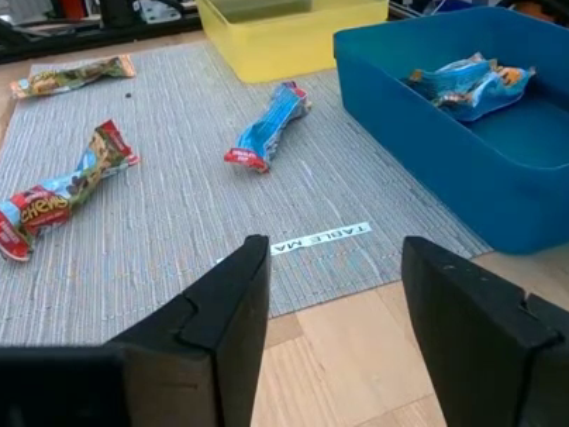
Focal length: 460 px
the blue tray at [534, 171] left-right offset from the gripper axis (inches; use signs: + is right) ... +4.3
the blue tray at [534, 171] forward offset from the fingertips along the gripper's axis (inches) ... 4.6
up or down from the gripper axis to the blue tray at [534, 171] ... down
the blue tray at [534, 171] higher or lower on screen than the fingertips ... higher
